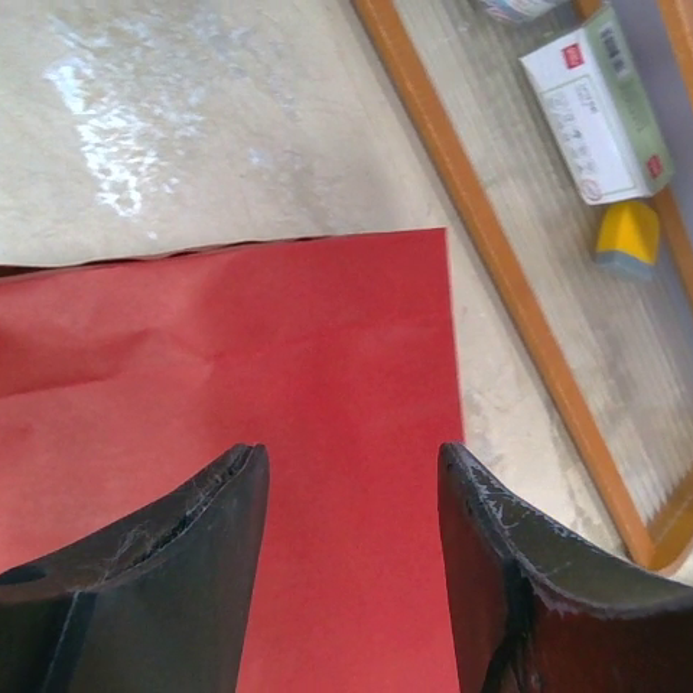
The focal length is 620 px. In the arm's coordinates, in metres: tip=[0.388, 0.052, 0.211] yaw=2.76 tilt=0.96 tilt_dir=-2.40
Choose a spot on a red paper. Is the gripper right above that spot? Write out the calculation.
Red paper: pixel (61, 386)
Spot straight below the gripper: (208, 409)
Gap right in the image ≈ -0.053 m
Gap up in the image ≈ 0.011 m
Image right, in the arm's axes = (cos(yaw), sin(yaw)) = (cos(2.76), sin(2.76)) = (-0.928, 0.372)
Image up, in the arm's axes = (-sin(yaw), cos(yaw)) = (-0.372, -0.928)
Move = gap right × image right + gap up × image up = -0.053 × (-0.928, 0.372) + 0.011 × (-0.372, -0.928) = (0.045, -0.030) m
Target = tip + move = (0.388, 0.052) + (0.045, -0.030) = (0.433, 0.022) m
Length of the move = √(0.045² + (-0.030)²) = 0.054 m
Lined up (within 0.02 m)? 0.054 ≥ 0.02, so no
